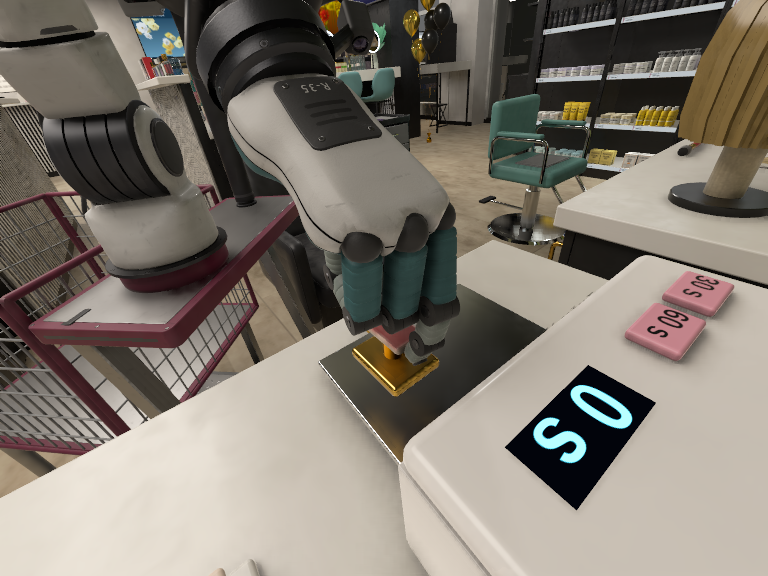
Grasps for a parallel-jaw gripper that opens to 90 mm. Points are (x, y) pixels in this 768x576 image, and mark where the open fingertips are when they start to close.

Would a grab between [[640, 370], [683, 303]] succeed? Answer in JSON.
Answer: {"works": false, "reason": "blocked"}

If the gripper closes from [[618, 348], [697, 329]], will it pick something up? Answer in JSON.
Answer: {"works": false, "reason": "slips"}

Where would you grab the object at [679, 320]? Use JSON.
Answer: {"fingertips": [[612, 311], [726, 359]]}

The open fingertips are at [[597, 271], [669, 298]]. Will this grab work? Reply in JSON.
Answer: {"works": false, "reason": "finger_hits_object"}

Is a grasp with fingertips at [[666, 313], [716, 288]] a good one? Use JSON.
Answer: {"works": false, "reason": "slips"}

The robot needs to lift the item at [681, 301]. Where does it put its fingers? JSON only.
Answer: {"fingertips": [[647, 279], [753, 314]]}

